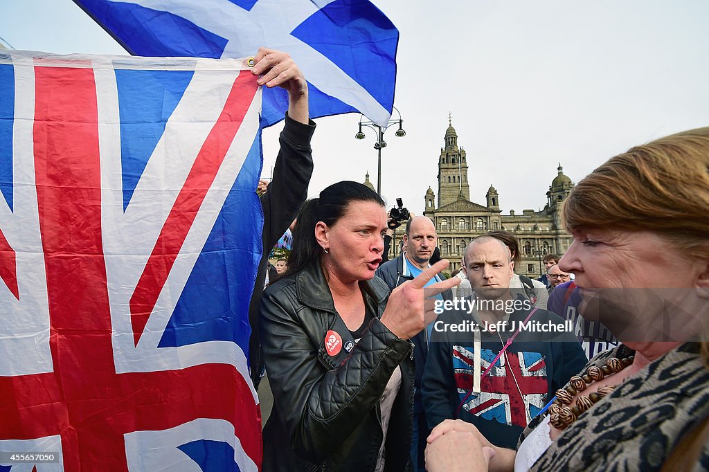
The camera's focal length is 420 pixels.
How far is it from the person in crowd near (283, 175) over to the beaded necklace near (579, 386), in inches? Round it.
Looks like 32 inches.
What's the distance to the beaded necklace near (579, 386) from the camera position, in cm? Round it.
Its depth is about 68 centimeters.
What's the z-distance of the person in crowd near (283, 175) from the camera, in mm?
That's 1118 millimeters.
